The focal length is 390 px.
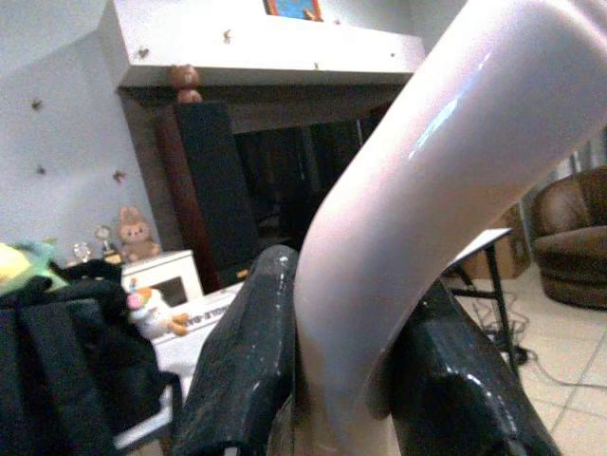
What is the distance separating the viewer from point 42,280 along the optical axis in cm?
52.2

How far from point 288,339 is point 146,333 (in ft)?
2.206

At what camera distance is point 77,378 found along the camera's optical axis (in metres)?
0.482

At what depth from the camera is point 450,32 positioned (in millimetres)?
62

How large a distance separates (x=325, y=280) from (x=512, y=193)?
0.033 meters

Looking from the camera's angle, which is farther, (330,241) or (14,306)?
(14,306)

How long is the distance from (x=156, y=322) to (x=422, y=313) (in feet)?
2.228

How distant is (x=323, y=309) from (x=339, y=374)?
0.040 feet

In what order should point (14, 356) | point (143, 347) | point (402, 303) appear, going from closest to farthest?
point (402, 303) < point (14, 356) < point (143, 347)

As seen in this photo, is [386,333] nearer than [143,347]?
Yes

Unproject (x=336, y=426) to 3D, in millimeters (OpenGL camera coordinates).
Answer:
(6, -37, -70)

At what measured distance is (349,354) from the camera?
0.208 feet

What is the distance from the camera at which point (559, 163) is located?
2.56 inches

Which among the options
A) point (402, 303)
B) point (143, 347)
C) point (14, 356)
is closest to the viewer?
point (402, 303)

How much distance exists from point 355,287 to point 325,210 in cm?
1.4

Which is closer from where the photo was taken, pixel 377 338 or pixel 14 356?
pixel 377 338

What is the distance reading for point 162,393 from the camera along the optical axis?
67.1cm

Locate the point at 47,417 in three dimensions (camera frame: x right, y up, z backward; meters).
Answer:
(-0.301, -0.231, -0.458)

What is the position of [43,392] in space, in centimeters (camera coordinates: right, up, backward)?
(-30.7, -20.2, -45.8)

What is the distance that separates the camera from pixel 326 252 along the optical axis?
62 millimetres

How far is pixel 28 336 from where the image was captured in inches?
18.12

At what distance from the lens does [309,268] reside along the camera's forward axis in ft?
0.210
